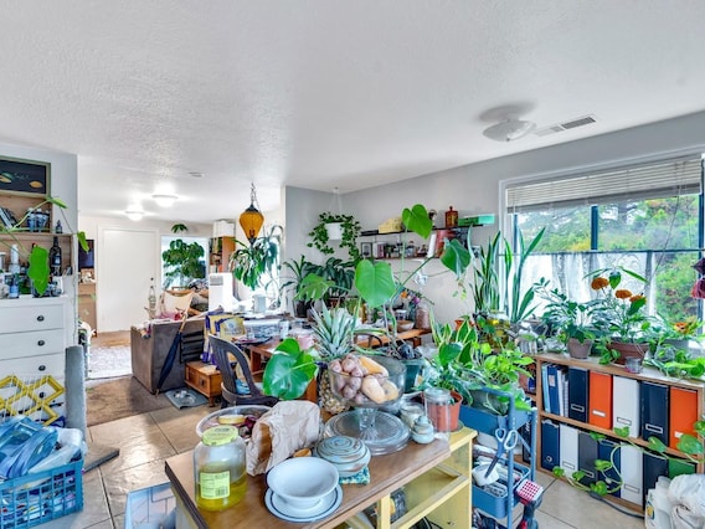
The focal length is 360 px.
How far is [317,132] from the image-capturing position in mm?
2541

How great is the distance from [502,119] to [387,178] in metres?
1.70

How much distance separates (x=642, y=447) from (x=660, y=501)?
0.28 meters

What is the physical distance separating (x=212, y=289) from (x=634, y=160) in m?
5.74

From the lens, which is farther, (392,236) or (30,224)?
(392,236)

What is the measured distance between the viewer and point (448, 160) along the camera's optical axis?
3.33m

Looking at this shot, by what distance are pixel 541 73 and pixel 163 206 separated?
214 inches

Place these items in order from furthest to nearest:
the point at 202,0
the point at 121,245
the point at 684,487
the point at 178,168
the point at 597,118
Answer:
the point at 121,245
the point at 178,168
the point at 597,118
the point at 684,487
the point at 202,0

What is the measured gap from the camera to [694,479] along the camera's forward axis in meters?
1.85

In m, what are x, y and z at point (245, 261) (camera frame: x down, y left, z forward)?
(-0.04, 1.32, 4.29)

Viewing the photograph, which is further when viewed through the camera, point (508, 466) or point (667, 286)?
point (667, 286)

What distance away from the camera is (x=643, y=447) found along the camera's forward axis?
2112mm

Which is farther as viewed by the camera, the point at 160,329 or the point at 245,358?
the point at 160,329

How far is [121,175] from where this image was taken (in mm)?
3662

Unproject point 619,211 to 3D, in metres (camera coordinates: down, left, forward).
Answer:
(-0.38, -1.92, 2.64)

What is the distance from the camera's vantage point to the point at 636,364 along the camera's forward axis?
2128 mm

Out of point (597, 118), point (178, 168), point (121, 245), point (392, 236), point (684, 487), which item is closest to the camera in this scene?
point (684, 487)

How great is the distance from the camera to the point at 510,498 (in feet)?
4.52

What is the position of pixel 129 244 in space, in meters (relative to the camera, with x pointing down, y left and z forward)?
(-0.41, 4.54, 7.07)

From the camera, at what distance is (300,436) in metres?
1.02

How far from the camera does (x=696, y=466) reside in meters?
1.95

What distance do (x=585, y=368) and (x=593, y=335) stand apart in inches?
8.7

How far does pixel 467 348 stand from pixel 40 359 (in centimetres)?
285
